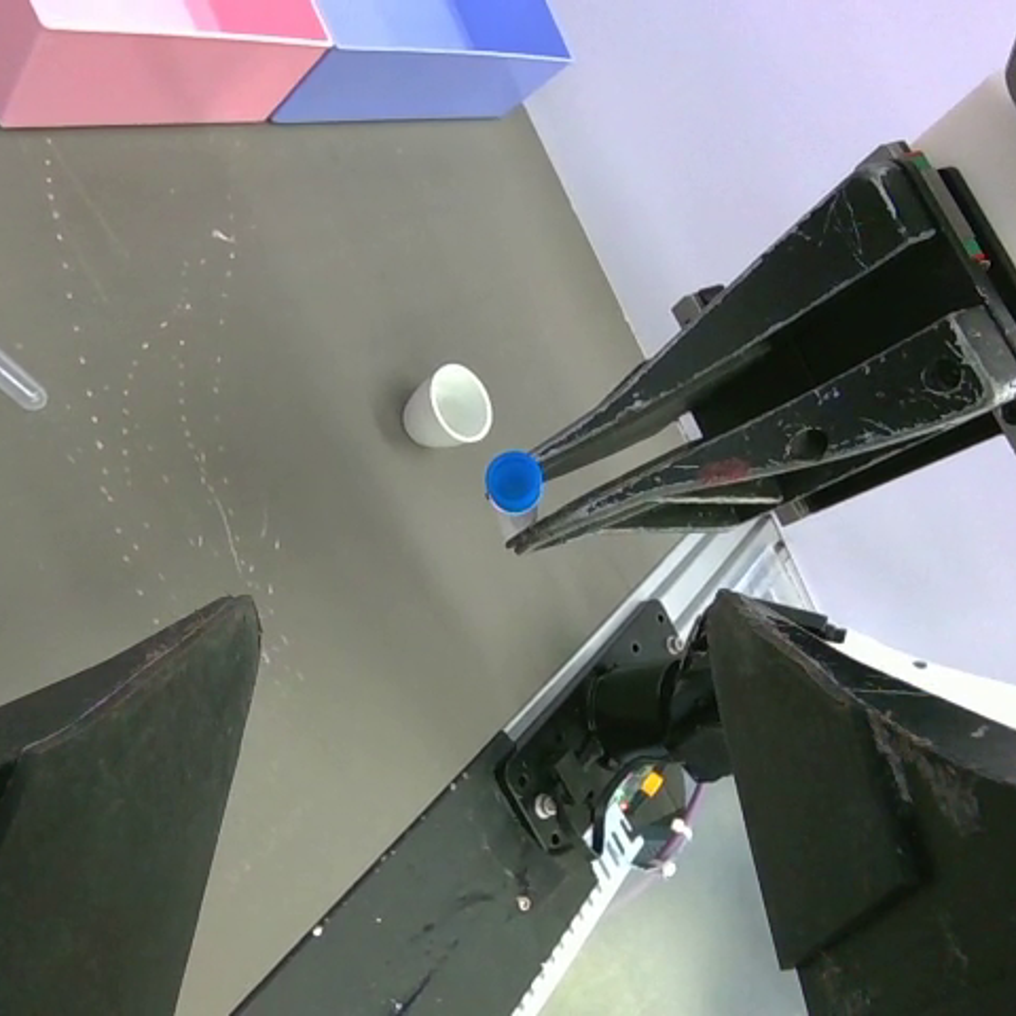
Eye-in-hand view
### Using a camera frame where z increases straight out from the lens, is the z value of the white round cup smaller than that of the blue cap at (x=513, y=475)?
no

### From one position equally far from both, which of the blue cap at (x=513, y=475) or the white round cup would still fit entirely in the frame at a tighter zoom?
the blue cap

### If two balls were rolled at equal speed straight from the camera, one to the blue cap at (x=513, y=475) and one to the white round cup, which object would be hit first, the white round cup or the blue cap at (x=513, y=475)?
the blue cap

### Could the robot's hand more easily wrap fully around the white round cup than around the blue cap at (x=513, y=475)?
no

### If this photo were mirrored left to right, would the pink bin at (x=51, y=62) end up on the left half?
no

